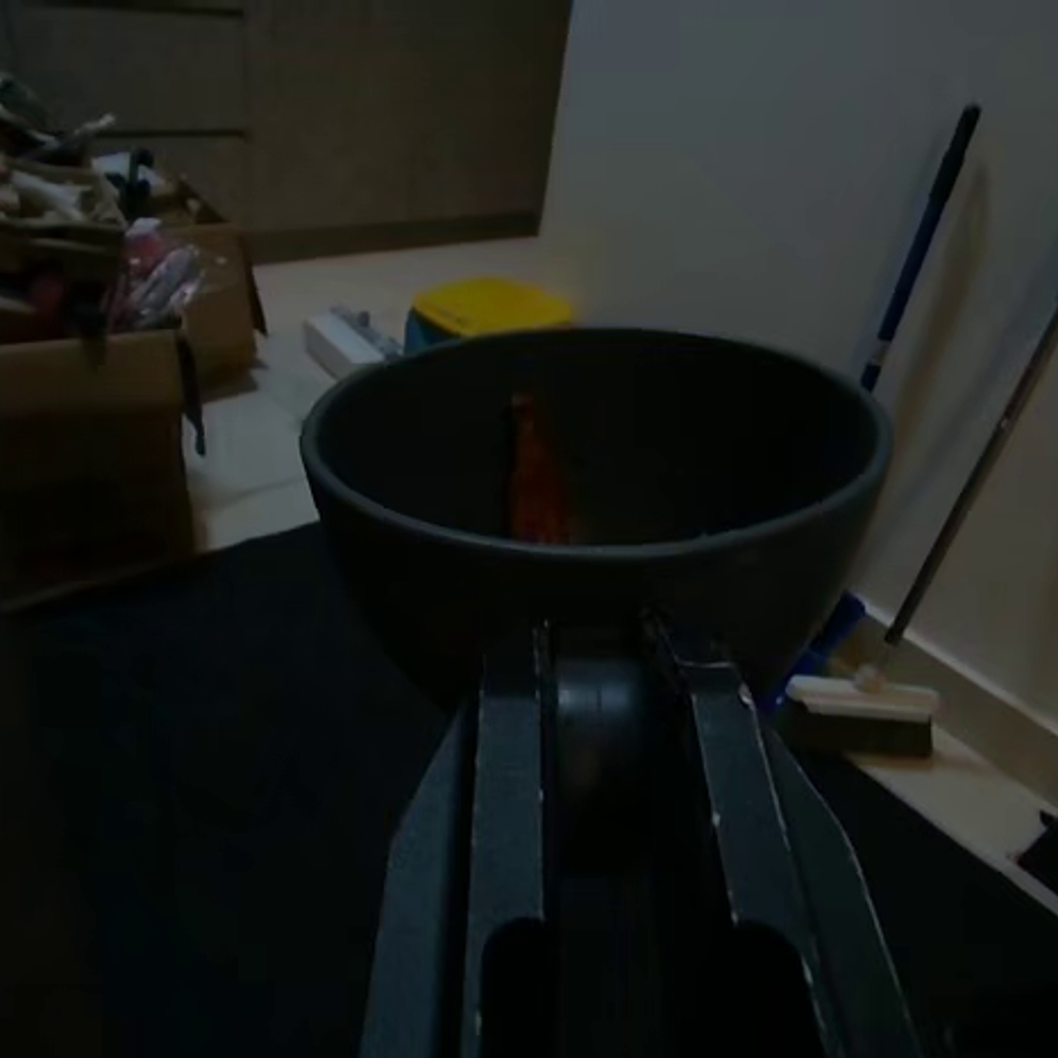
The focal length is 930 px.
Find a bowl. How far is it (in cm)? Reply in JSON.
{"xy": [598, 489], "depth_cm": 19.5}
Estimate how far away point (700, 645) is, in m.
0.095
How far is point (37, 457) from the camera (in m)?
1.037
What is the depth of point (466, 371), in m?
0.194
